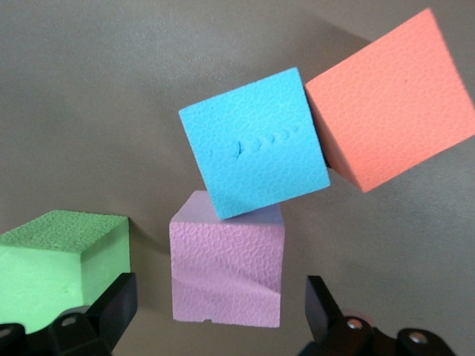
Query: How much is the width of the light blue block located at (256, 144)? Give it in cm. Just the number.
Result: 6.0
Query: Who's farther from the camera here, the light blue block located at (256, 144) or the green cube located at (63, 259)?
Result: green cube
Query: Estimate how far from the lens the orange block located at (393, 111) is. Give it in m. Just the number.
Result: 0.130
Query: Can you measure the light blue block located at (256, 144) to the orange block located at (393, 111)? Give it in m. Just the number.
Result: 0.064
